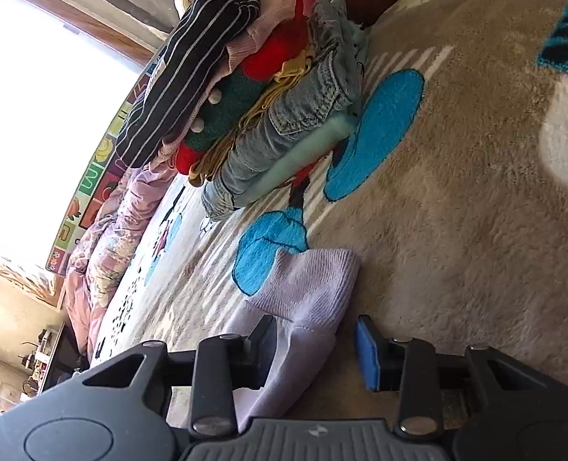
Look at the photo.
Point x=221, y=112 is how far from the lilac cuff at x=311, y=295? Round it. about 20 cm
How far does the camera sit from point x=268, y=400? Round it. about 13 cm
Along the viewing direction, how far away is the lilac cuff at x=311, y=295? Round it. about 16 cm
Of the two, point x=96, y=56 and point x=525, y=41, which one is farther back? point x=96, y=56
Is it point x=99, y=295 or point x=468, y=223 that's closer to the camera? point x=468, y=223
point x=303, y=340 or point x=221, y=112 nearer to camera point x=303, y=340
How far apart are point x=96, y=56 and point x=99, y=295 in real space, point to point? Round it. about 126 cm
